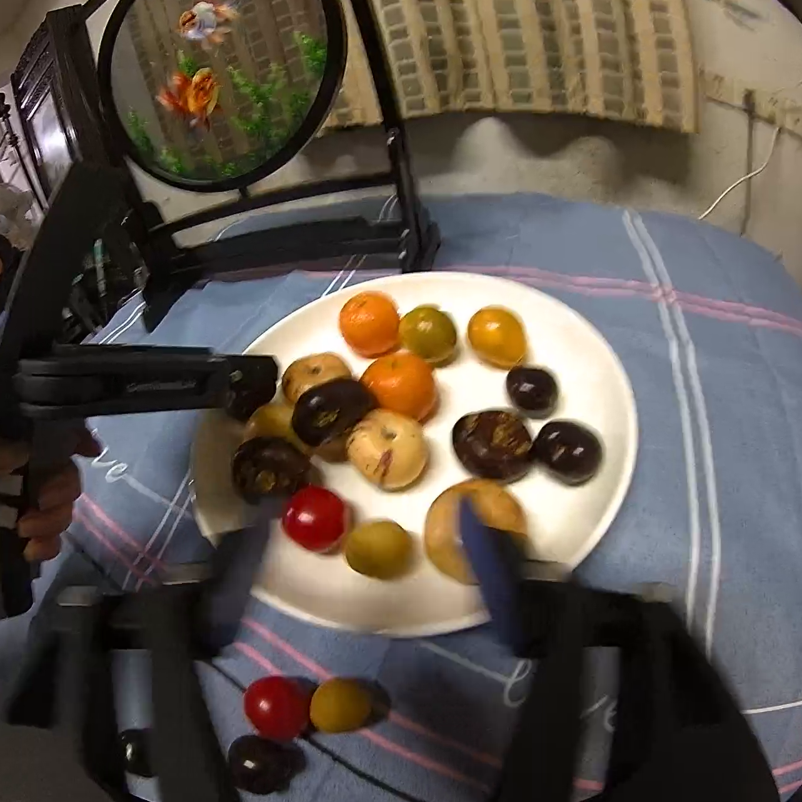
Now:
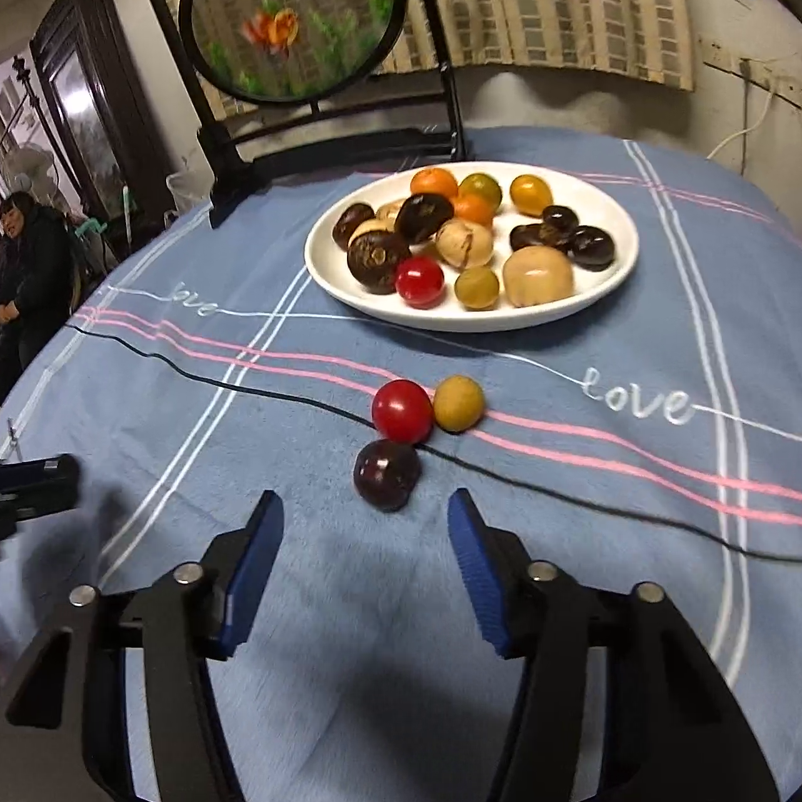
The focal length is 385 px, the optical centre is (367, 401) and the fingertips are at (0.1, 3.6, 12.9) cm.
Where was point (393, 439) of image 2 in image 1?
[265, 736]
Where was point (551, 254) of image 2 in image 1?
[495, 499]
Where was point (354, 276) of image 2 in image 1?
[242, 497]
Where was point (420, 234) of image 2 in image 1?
[324, 440]
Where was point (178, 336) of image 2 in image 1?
[88, 509]
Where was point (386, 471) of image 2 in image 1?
[258, 767]
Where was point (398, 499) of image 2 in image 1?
[278, 784]
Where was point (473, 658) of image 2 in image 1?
out of view
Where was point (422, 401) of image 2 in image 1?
[297, 703]
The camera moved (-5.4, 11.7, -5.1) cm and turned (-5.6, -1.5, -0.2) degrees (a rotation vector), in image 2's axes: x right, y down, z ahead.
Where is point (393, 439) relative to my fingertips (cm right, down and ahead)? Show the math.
Same point in image 1: (265, 736)
Lens distortion: too large to triangulate
Depth by eye: about 18.3 cm
Right of the camera = (x - centre x) * depth / focal length = (393 - 367) * 18.3 / 385 = 1.2 cm
Down from the camera = (y - centre y) * depth / focal length = (439 - 401) * 18.3 / 385 = 1.8 cm
From the fingertips = (right, down, depth) - fingertips = (1.2, 1.8, 18.3) - (0.1, 3.6, 12.9) = (1.1, -1.8, 5.4) cm
Between the fingers? no
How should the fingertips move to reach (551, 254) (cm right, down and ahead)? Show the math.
Same point in image 1: (495, 499)
Lens distortion: too large to triangulate
Depth by eye: about 19.7 cm
Right of the camera: about 10.8 cm
Down from the camera: about -8.6 cm
From the fingertips = (right, down, depth) - fingertips = (10.8, -8.6, 19.7) - (0.1, 3.6, 12.9) = (10.7, -12.2, 6.8) cm
Between the fingers? no
